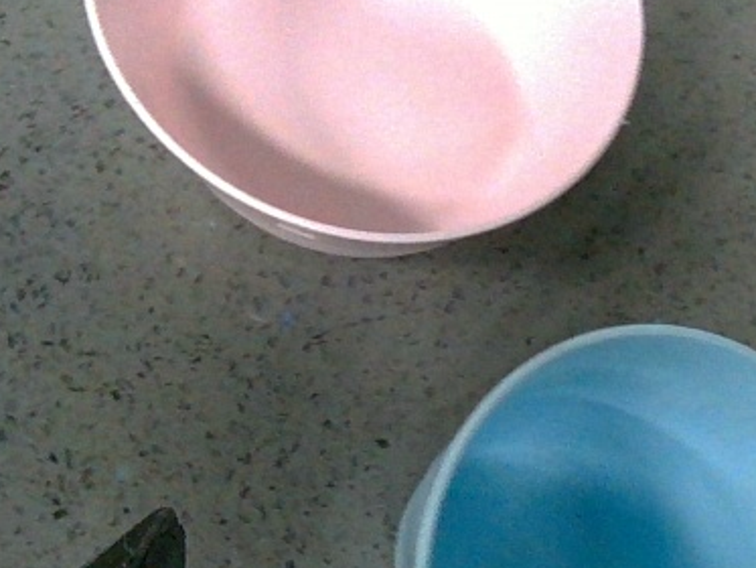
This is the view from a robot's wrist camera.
what's the in-plane offset to the pink bowl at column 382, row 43 from the tool tip's line
Report lengths in millimetres. A rough figure will do. Answer in a sentence.
=> The sideways and vertical offset from the gripper's axis to the pink bowl is 26mm to the left and 32mm up.
Is the gripper going to be short of the pink bowl even after moving 300mm in the direction it points? Reply YES or NO.
=> NO
